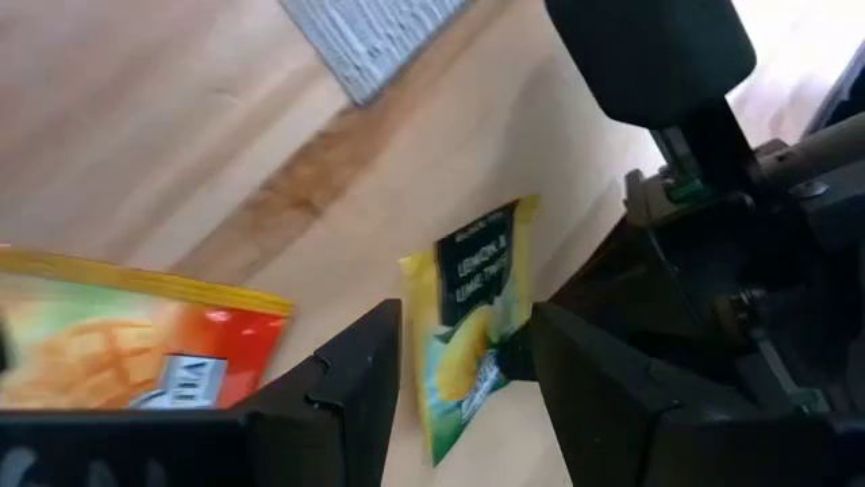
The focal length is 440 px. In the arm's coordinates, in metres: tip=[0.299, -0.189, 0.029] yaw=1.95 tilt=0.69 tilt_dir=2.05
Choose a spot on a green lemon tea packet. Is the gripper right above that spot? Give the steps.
Green lemon tea packet: at (476, 314)
Spot straight below the gripper: (429, 300)
Gap right in the picture ≈ 0.018 m
Gap up in the picture ≈ -0.009 m
Picture right, in the arm's axes = (cos(yaw), sin(yaw)) = (cos(1.95), sin(1.95)) = (-0.370, 0.929)
Picture up, in the arm's axes = (-sin(yaw), cos(yaw)) = (-0.929, -0.370)
Move = gap right * picture right + gap up * picture up = 0.018 * (-0.370, 0.929) + (-0.009) * (-0.929, -0.370) = (0.002, 0.020) m
Goal = tip + move = (0.299, -0.189) + (0.002, 0.020) = (0.301, -0.169) m
Distance to move = sqrt(0.002^2 + 0.020^2) = 0.02010 m
Lined up (within 0.02 m)? 0.02010 >= 0.02, so no
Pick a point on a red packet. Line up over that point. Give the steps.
Red packet: at (122, 344)
Spot straight below the gripper: (429, 300)
Gap right in the picture ≈ -0.070 m
Gap up in the picture ≈ 0.008 m, ignoring height (the point only appears below the landing spot because of the viewpoint)
Picture right, in the arm's axes = (cos(yaw), sin(yaw)) = (cos(1.95), sin(1.95)) = (-0.370, 0.929)
Picture up, in the arm's axes = (-sin(yaw), cos(yaw)) = (-0.929, -0.370)
Move = gap right * picture right + gap up * picture up = -0.070 * (-0.370, 0.929) + 0.008 * (-0.929, -0.370) = (0.018, -0.068) m
Goal = tip + move = (0.299, -0.189) + (0.018, -0.068) = (0.317, -0.257) m
Distance to move = sqrt(0.018^2 + (-0.068)^2) = 0.070 m
Lined up before moving (within 0.02 m)? 0.070 >= 0.02, so no
